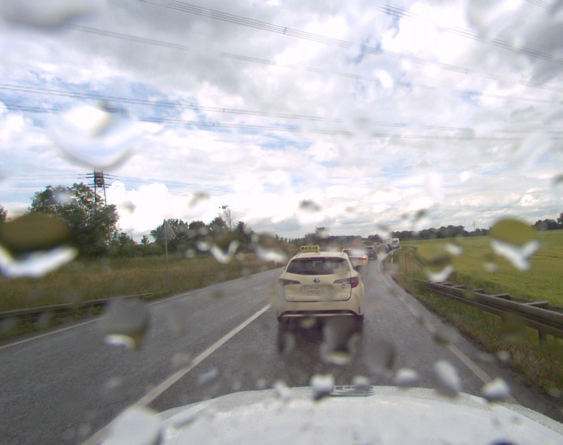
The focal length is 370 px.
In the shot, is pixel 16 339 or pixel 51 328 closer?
pixel 16 339

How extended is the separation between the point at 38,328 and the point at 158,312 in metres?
2.40

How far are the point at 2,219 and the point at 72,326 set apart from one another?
54.4 metres

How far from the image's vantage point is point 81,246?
61.9 meters

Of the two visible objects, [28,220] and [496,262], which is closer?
[496,262]

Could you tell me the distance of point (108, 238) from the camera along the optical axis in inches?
2542

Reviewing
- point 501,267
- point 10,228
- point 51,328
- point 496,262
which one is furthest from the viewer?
point 10,228

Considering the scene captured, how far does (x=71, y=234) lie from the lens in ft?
203

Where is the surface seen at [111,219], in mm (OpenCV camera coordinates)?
(-27080, -328, 66327)

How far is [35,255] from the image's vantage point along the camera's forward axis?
204 feet

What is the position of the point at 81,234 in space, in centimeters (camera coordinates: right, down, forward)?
(-2931, 206, 6151)

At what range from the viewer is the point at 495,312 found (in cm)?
571

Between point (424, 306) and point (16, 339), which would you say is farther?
point (424, 306)

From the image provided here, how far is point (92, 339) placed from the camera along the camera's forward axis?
7169 mm

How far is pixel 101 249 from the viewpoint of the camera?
6344 centimetres

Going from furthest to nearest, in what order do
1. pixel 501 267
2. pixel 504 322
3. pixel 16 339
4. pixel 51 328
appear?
pixel 501 267, pixel 51 328, pixel 16 339, pixel 504 322

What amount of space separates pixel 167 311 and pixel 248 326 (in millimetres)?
3276

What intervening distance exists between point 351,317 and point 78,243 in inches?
2499

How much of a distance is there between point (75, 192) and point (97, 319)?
61.9 meters

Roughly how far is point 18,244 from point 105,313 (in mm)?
53550

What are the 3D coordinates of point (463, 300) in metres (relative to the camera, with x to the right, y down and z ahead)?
(3.90, 1.62, 7.32)

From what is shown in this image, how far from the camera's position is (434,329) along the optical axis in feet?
20.3

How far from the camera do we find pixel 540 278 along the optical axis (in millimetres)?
17132
